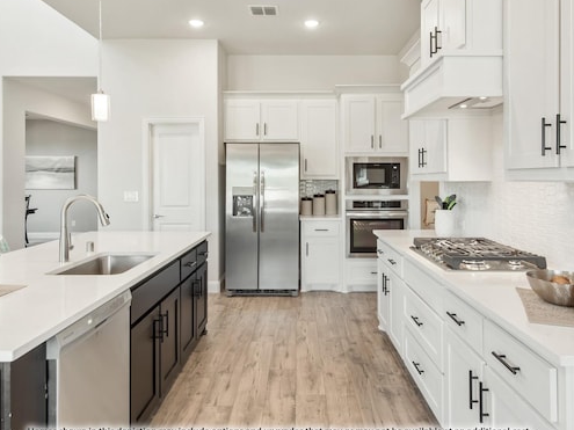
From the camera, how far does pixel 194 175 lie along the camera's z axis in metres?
5.29

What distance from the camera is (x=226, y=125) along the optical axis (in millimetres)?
5497

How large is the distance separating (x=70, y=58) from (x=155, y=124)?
158 cm

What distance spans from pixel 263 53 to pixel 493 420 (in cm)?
521

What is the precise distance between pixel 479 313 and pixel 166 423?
1.74 m

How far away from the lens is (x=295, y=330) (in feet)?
12.9

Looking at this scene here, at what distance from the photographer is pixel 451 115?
2921 millimetres

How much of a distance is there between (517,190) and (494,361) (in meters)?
1.46

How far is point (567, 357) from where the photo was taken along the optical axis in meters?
1.10

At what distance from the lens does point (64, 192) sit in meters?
9.74

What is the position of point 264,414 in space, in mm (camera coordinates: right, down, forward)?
(-127, 1143, 2465)

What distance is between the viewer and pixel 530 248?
8.11 feet

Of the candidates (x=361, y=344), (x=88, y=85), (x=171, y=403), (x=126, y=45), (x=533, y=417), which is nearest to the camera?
(x=533, y=417)

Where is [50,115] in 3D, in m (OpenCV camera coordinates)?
(-3.76, -1.58, 6.73)

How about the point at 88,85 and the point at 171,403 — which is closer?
the point at 171,403

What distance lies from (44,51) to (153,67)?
5.46 feet

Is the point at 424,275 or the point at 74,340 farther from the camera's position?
the point at 424,275

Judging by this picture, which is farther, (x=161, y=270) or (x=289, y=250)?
(x=289, y=250)

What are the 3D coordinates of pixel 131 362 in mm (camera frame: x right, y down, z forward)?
(-728, 689, 1999)

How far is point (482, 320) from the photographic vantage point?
1617mm

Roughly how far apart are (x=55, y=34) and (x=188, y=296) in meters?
4.51

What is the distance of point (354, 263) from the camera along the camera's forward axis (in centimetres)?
532

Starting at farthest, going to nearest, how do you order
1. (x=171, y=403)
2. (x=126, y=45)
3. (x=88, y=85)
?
1. (x=88, y=85)
2. (x=126, y=45)
3. (x=171, y=403)
